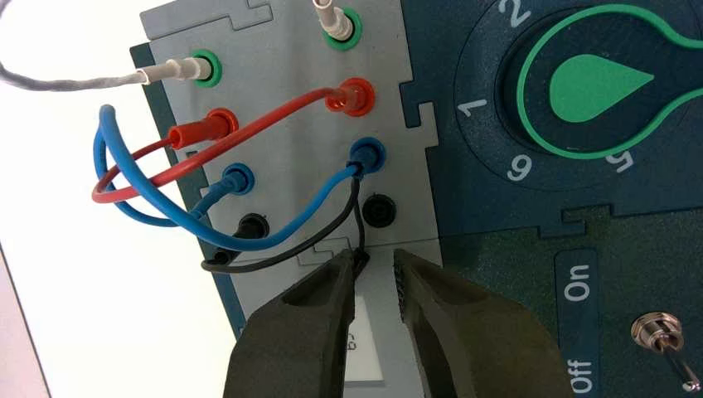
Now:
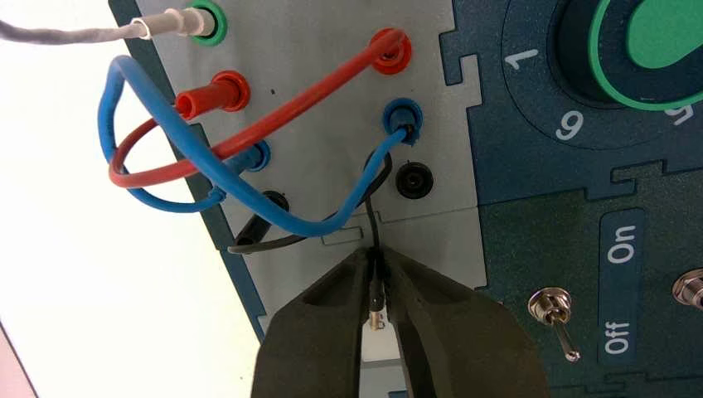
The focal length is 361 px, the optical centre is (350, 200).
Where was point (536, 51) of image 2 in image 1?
[485, 101]
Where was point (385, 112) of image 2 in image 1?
[351, 149]
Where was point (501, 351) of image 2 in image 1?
on the gripper
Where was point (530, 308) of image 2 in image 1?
hidden
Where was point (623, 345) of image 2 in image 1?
[586, 384]
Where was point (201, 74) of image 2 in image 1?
[199, 110]
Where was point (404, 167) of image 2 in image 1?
[370, 199]
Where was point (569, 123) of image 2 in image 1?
[519, 166]
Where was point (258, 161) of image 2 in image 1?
[242, 186]
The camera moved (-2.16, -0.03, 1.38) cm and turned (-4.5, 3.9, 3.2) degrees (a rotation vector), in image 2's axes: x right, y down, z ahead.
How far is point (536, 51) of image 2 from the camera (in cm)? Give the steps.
Match in image 1: (485, 101)
Lens distortion: small
With the camera's turn undone = (485, 101) rotated by (4.5, -3.9, -3.2) degrees = (454, 66)
Disparity in x = 454 − 536 = -82 px
Pixels from centre = 454 − 350 = 104 px
Depth = (focal length × move right − pixels from centre × move ahead) / disparity = (361 × (-2.16) − 104 × 1.38) / (-82) = (-779.76 − 143.52) / (-82) = -923.28 / (-82) = 11.3 cm
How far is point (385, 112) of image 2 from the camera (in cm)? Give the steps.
Match in image 1: (351, 149)
Lens distortion: small
With the camera's turn undone = (351, 149) rotated by (4.5, -3.9, -3.2) degrees = (323, 120)
Disparity in x = 323 − 385 = -62 px
Pixels from centre = 323 − 350 = -27 px
Depth = (focal length × move right − pixels from centre × move ahead) / disparity = (361 × (-2.16) − (-27) × 1.38) / (-62) = (-779.76 − (-37.26)) / (-62) = -742.5 / (-62) = 12.0 cm
